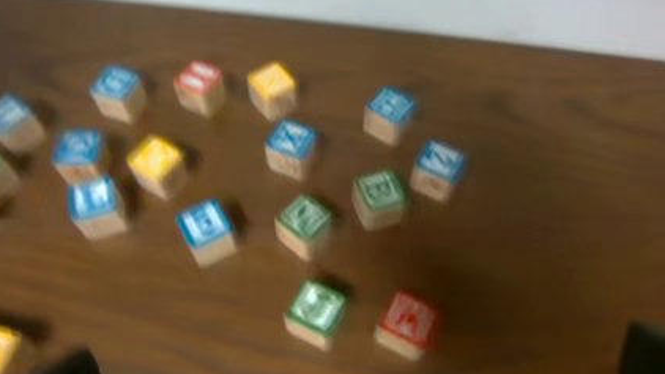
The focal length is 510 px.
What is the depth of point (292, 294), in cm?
36.6
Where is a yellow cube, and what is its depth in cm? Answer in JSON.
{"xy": [155, 160], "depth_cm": 38.6}
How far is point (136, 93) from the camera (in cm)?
43.4
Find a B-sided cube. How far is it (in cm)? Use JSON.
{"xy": [312, 317], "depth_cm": 32.7}
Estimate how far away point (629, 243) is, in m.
0.402
